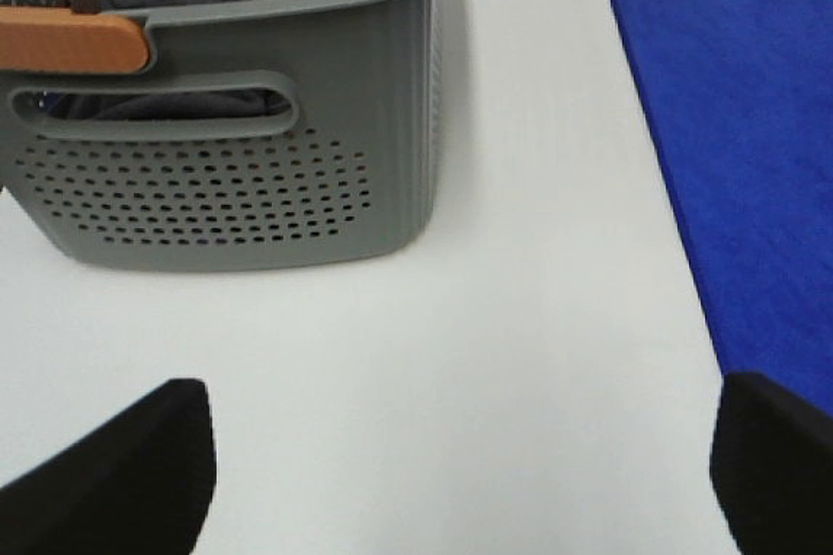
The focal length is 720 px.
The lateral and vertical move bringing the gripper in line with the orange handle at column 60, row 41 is 14.9 cm to the left and 4.5 cm up.
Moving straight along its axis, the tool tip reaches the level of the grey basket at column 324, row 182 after 25.4 cm.
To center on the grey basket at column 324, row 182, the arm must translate left.
